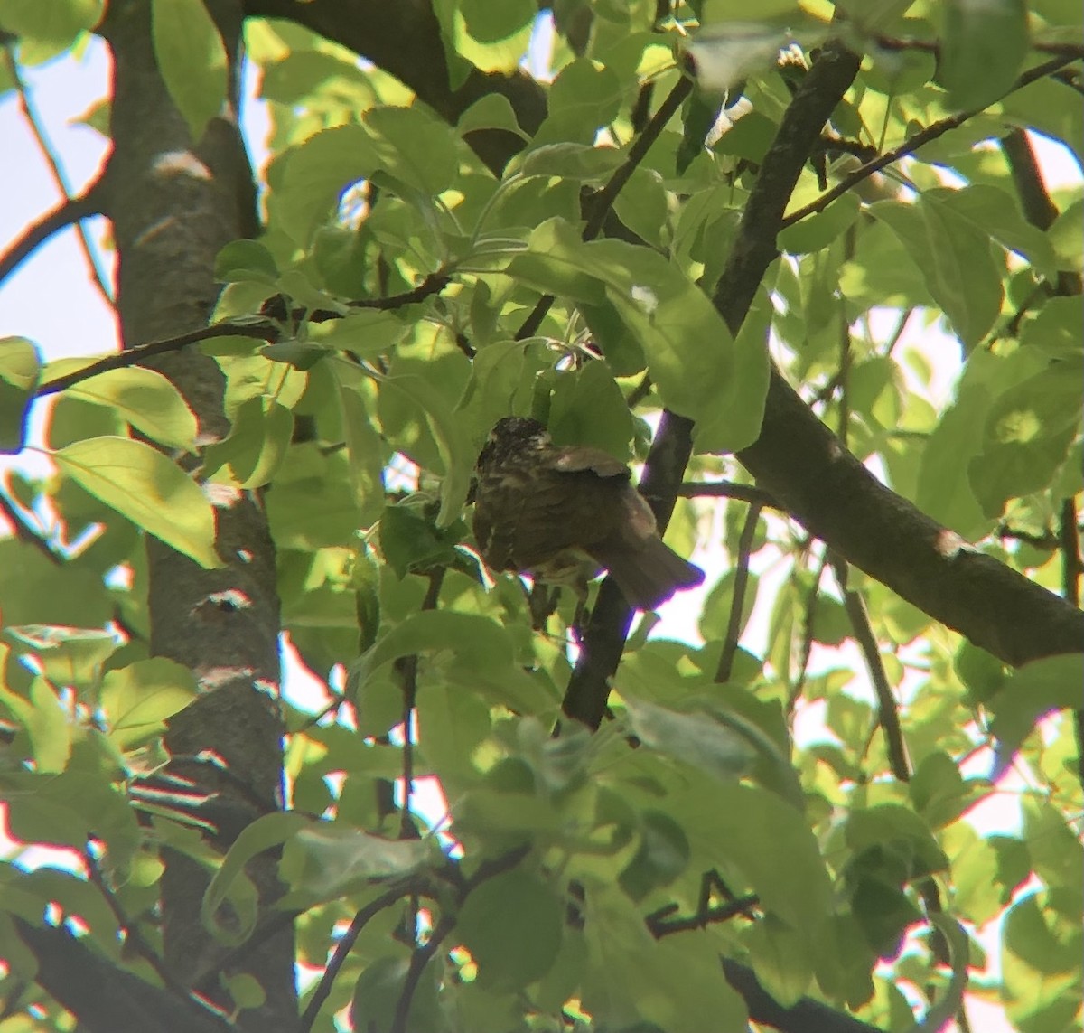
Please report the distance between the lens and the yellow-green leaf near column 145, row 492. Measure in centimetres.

78.8 centimetres

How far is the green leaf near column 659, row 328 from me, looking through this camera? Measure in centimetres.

72.3 centimetres

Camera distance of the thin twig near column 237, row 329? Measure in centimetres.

78.0 centimetres

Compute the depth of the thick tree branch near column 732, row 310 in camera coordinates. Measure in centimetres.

81.9 centimetres

